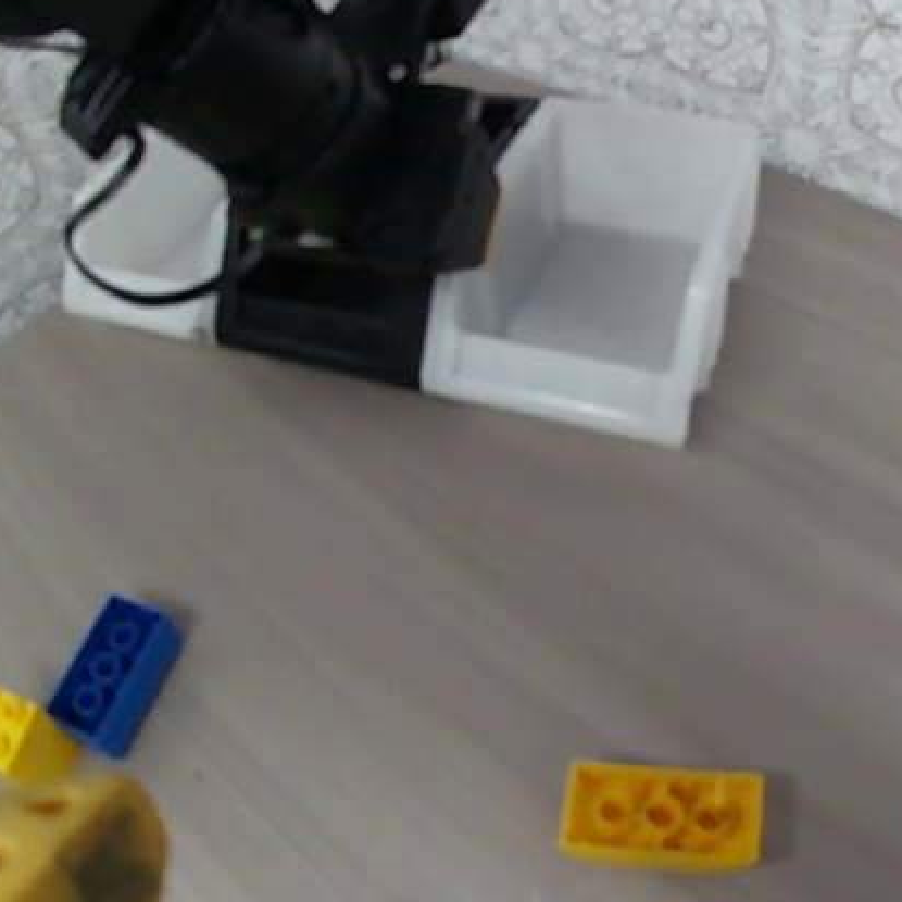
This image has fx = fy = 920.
To keep the yellow brick at (664, 813) from colliding with the blue brick at (114, 672), which sideways direction in the image should it not be moved, right or left?
left

Which of the yellow brick at (664, 813) or the blue brick at (114, 672) survives longer if the picture is cropped upward from its bottom?
the blue brick

Should the operator aim the camera further left or right to frame the yellow brick at (664, 813) in the middle?
right

